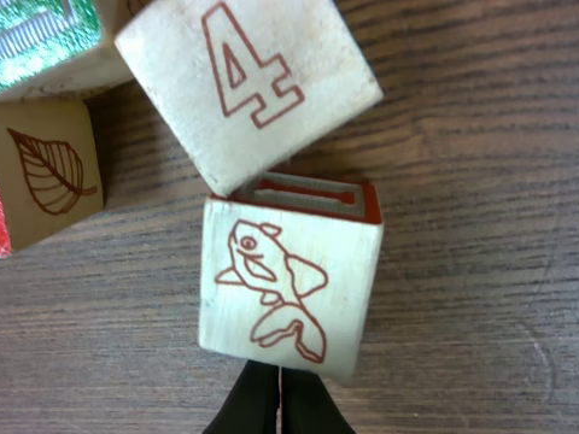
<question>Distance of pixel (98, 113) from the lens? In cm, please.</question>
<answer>9.4 cm.</answer>
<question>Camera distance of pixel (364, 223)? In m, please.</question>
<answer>Maybe 0.062 m.</answer>
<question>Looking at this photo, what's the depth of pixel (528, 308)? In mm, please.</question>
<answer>That's 93 mm.</answer>
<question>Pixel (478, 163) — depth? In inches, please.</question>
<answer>Depth: 3.3 in.</answer>
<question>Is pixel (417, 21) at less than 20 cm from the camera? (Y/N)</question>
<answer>Y</answer>
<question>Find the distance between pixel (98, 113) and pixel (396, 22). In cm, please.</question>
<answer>Around 7.1 cm, point to point.</answer>
